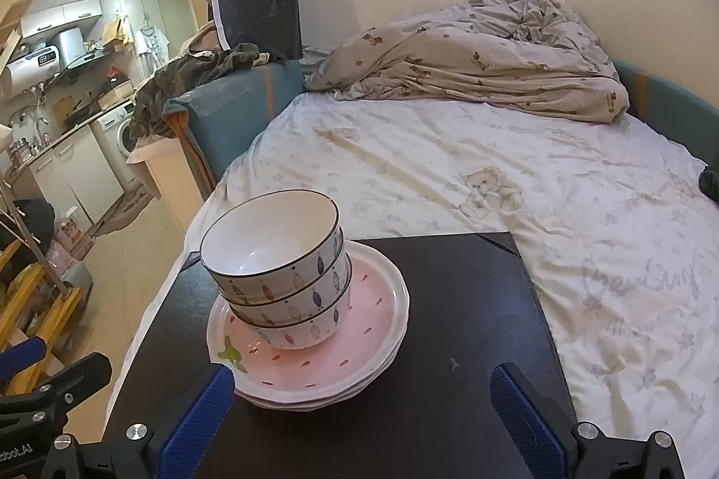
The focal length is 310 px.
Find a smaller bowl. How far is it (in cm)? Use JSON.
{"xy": [305, 304], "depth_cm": 22.0}
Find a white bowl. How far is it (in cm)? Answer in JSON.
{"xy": [268, 247], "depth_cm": 25.1}
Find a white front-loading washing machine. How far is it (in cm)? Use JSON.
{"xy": [120, 140], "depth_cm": 186.8}
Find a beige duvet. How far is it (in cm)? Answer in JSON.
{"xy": [513, 49], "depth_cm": 76.6}
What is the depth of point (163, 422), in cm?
6.8
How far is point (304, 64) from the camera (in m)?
1.16
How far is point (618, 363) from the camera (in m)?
0.22
